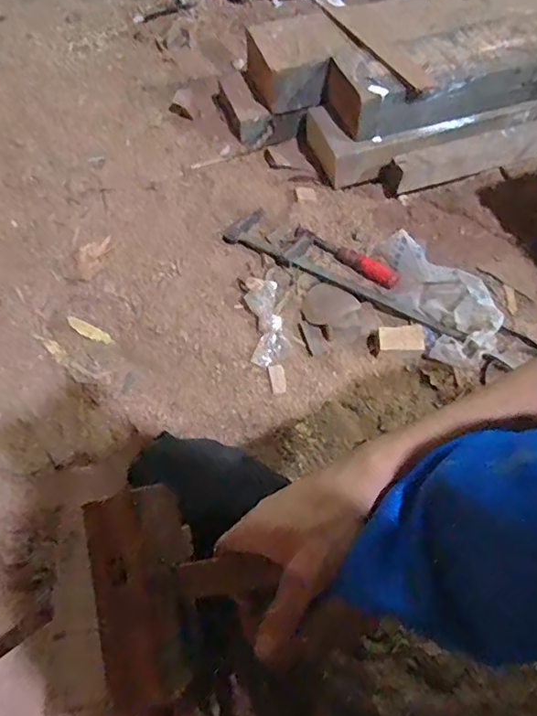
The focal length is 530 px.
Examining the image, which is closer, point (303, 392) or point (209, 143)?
point (303, 392)

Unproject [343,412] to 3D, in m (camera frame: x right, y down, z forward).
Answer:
(0.094, 0.066, 0.648)

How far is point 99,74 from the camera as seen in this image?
1.05 metres

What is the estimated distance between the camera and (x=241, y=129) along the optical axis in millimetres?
866

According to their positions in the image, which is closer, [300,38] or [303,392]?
[303,392]

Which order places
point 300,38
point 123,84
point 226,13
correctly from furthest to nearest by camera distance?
1. point 226,13
2. point 123,84
3. point 300,38

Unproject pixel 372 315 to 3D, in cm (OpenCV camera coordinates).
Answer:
(14.4, -6.0, 71.0)

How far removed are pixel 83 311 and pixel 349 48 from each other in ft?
1.87

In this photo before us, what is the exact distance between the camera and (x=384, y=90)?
0.74 metres

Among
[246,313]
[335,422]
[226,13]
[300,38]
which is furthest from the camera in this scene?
[226,13]

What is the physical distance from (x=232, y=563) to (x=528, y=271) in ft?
2.03

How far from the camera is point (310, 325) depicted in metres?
0.70

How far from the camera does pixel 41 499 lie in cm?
60.7

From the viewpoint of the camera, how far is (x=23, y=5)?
3.926ft

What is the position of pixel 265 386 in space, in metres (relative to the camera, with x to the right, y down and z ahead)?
(-0.002, 0.034, 0.669)

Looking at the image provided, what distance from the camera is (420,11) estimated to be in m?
0.83

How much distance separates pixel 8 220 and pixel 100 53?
0.48 m

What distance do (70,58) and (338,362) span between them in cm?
89.4

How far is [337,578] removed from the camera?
0.31 meters

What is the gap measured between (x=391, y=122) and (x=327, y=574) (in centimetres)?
68.9

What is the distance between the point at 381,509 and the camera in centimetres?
31.1

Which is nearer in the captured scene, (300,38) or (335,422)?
(335,422)

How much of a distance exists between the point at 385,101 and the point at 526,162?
1.004 ft
